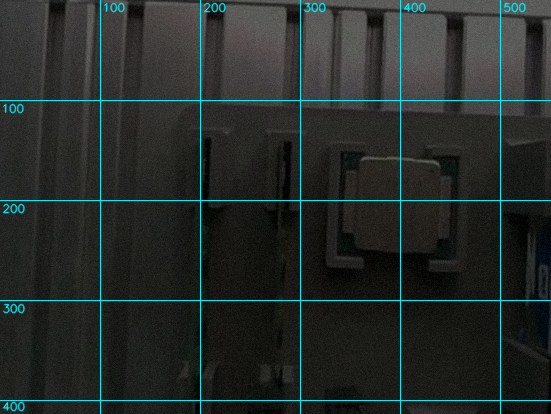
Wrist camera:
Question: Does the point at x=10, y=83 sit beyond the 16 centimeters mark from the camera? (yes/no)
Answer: yes

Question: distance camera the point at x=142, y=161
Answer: 30.1 centimeters

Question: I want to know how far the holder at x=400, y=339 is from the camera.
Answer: 29.8 centimeters

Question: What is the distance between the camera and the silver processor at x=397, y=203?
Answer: 28.2 centimeters

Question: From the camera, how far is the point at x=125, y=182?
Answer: 30.3 centimeters

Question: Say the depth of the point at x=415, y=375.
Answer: 29.8 centimeters

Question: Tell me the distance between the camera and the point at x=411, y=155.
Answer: 29.6 centimeters

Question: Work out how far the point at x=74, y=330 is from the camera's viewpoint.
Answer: 30.4 centimeters

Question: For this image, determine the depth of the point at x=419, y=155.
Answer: 29.6 centimeters

